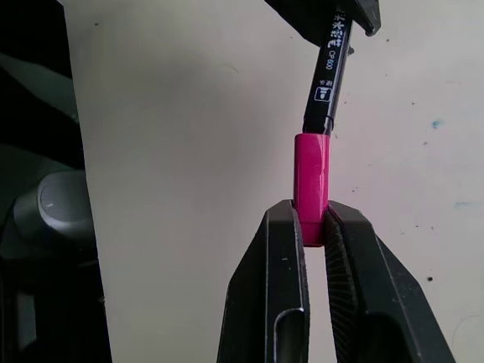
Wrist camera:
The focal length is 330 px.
Query: Give me the width of the cap near [311, 185], please.
Result: Maybe 1.0 centimeters.
Query: Figure out the length of the cap near [311, 185].
Result: Best guess, 3.4 centimeters.
Query: What's the depth to the cap near [311, 185]?
Result: 9.8 centimeters.
